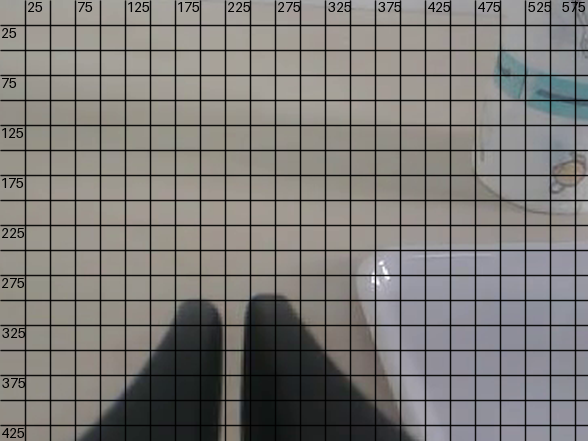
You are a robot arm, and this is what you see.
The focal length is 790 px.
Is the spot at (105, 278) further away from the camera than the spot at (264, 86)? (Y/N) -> N
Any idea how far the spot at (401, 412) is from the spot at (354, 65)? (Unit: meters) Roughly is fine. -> 0.32 metres
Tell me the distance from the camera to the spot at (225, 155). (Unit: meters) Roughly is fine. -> 0.46 metres
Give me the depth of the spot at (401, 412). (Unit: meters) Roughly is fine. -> 0.32 metres
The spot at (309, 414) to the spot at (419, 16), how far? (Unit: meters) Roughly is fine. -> 0.62 metres
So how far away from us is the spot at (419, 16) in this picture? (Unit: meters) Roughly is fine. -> 0.67 metres
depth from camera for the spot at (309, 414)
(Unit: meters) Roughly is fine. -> 0.08 metres
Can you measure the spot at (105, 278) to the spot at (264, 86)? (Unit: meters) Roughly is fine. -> 0.22 metres
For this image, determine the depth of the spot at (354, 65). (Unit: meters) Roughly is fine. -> 0.58 metres
